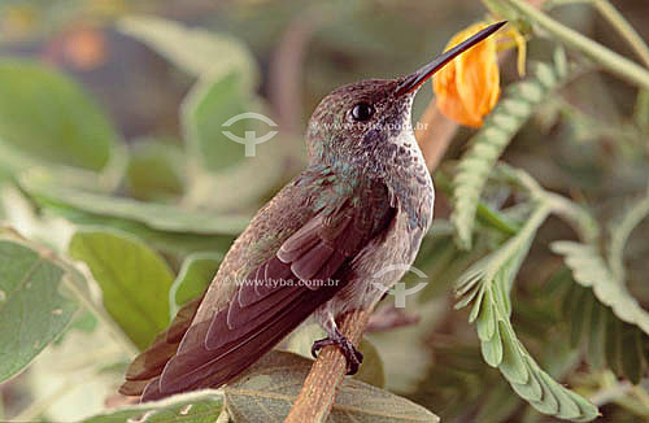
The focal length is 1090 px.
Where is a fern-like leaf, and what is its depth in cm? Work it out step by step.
Position in the image: (497, 143)
Opposite edges: (458, 244), (557, 55)
Size in pixels = sqrt((557 - 458)^2 + (244 - 55)^2) = 213 px
True size ≈ 4.0 cm
Depth = focal length * true size / size in pixels = 1090 * 4.0 / 213 = 20.5 cm
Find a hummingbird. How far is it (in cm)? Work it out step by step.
Position in the image: (312, 243)
Opposite edges: (143, 401), (501, 22)
Size in pixels = sqrt((501 - 143)^2 + (401 - 22)^2) = 521 px
True size ≈ 8.2 cm
Depth = focal length * true size / size in pixels = 1090 * 8.2 / 521 = 17.2 cm
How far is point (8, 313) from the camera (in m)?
0.20
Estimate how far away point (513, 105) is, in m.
0.21
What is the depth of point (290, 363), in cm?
18.1
